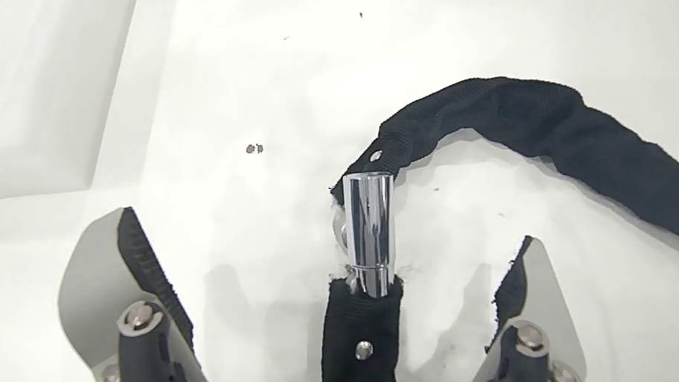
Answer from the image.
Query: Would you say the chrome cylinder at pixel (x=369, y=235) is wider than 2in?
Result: No.
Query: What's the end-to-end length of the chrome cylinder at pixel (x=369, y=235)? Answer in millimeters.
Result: Lengthwise, the chrome cylinder at pixel (x=369, y=235) comes in at around 45mm.
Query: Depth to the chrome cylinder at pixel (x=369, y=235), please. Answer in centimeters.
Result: Relative to the camera, the chrome cylinder at pixel (x=369, y=235) sits at a depth of 13.0cm.
